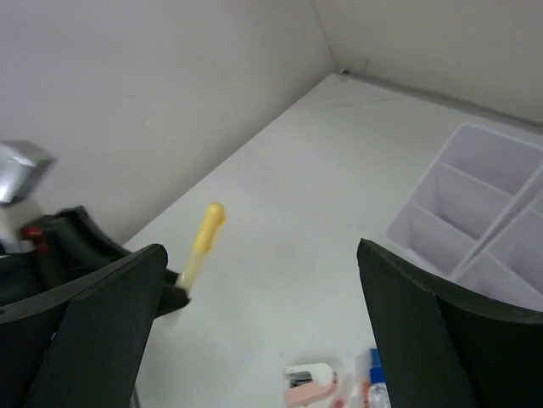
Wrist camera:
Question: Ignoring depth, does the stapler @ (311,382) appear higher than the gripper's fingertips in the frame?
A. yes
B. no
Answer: B

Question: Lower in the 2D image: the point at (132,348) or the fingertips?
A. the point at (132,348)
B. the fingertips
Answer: A

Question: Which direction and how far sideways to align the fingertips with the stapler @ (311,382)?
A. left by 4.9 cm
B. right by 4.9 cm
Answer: B

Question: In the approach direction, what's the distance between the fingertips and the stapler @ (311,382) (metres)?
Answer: 0.010 m

